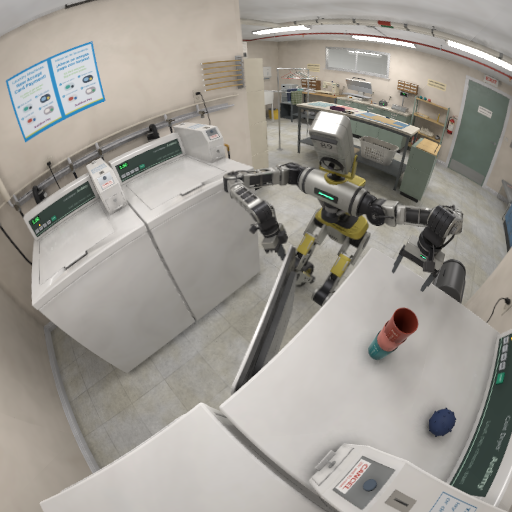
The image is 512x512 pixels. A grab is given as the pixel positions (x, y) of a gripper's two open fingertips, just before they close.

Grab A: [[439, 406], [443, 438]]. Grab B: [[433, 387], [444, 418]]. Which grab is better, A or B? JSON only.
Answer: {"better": "A", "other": "finger_hits_object"}

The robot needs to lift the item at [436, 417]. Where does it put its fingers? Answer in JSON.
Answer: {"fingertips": [[439, 405], [440, 440]]}

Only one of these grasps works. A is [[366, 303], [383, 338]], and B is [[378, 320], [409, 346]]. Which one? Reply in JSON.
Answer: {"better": "B", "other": "slips"}

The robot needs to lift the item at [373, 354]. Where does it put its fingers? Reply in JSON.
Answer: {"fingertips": [[380, 321], [403, 347]]}

